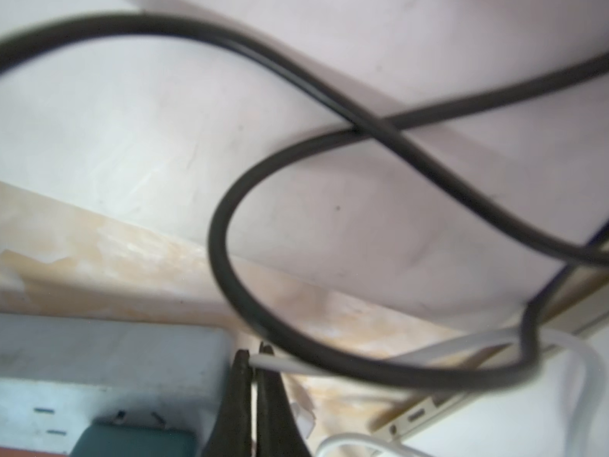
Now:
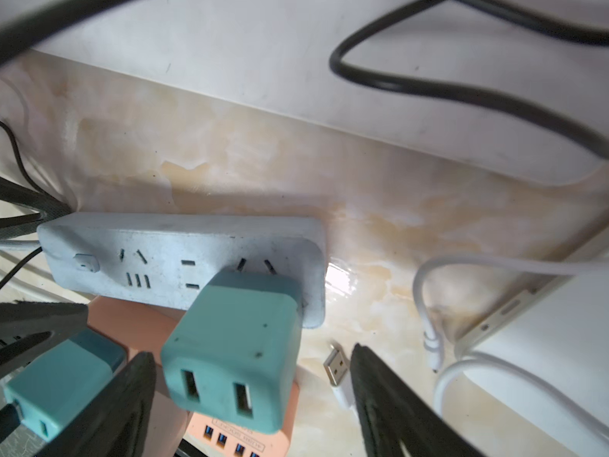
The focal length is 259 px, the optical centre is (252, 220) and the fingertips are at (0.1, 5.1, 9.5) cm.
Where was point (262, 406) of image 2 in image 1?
out of view
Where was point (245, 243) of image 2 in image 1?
[122, 397]
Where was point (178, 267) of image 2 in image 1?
[31, 414]
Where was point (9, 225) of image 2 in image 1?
out of view
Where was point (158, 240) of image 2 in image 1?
out of view
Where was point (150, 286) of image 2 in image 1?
out of view
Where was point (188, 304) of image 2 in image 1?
[56, 450]
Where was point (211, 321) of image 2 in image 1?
out of view
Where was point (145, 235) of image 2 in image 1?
out of view
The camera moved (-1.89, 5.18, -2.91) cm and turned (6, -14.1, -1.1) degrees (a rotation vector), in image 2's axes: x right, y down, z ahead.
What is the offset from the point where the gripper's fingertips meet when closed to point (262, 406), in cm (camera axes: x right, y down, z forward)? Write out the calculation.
In image 1: out of view, so can't triangulate
Depth by eye: about 7.7 cm
Right of the camera: about 0.3 cm
Down from the camera: about 5.2 cm
From the fingertips = (right, down, depth) - fingertips = (0.3, 5.2, 7.7) - (0.1, 5.1, 9.5) = (0.2, 0.1, -1.8) cm
Would the fingertips close on that exact spot? yes
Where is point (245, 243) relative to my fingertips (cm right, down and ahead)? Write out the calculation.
In image 1: (122, 397)
Lens distortion: small
Corrected for the turn = (122, 397) rotated by (-6, 14.1, 1.1) degrees = (184, 419)
Parallax in y = 419 - 243 = 176 px
Pixels from centre = 419 - 220 = 199 px
Depth = (focal length * move down - pixels from centre * move ahead) / parallax = (259 * 5.18 - 199 * (-2.91)) / 176 = (1341.62 - (-579.09)) / 176 = 1920.71 / 176 = 10.9 cm
Right of the camera = (x - centre x) * depth / focal length = (245 - 252) * 10.9 / 259 = -0.3 cm
Down from the camera = (y - centre y) * depth / focal length = (243 - 220) * 10.9 / 259 = 1.0 cm
From the fingertips = (right, down, depth) - fingertips = (-0.3, 1.0, 10.9) - (0.1, 5.1, 9.5) = (-0.4, -4.1, 1.4) cm
Would the fingertips close on that exact spot? no
